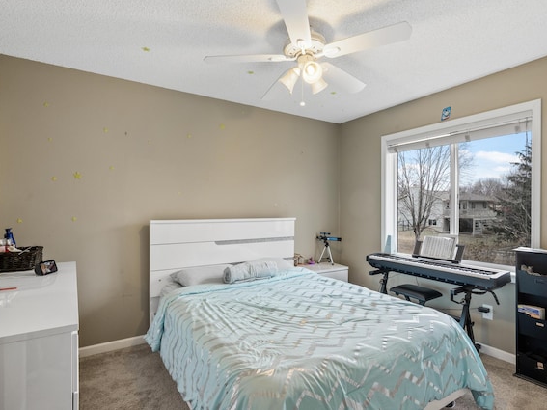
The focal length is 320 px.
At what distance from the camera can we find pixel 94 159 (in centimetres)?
295

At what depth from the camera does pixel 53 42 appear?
242cm

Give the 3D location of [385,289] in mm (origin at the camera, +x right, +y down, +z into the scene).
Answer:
(1238, 937, 3448)

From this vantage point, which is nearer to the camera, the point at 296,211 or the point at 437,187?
the point at 437,187

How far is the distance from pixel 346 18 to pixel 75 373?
2.35 m

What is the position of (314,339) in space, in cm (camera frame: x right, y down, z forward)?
(23, 74, 174)

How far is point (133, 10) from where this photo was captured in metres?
1.98

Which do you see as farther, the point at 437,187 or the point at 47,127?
the point at 437,187

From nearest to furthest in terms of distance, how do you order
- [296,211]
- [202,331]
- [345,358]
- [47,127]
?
[345,358] < [202,331] < [47,127] < [296,211]

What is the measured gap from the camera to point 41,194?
9.03 ft

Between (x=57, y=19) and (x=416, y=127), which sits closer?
(x=57, y=19)

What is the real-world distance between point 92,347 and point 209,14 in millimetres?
2901

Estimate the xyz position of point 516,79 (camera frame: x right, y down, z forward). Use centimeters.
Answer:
(209, -108, 264)

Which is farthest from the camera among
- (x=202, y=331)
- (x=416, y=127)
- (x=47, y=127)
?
(x=416, y=127)

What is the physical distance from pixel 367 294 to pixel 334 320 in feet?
2.17

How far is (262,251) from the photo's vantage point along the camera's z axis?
3.66m

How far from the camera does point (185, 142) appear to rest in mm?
3365

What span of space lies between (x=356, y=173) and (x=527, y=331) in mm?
2466

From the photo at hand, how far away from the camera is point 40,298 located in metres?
1.63

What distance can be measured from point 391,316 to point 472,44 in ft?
6.72

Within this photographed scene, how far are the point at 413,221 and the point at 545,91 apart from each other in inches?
69.3

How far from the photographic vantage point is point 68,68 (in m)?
2.85

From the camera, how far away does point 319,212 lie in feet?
14.2
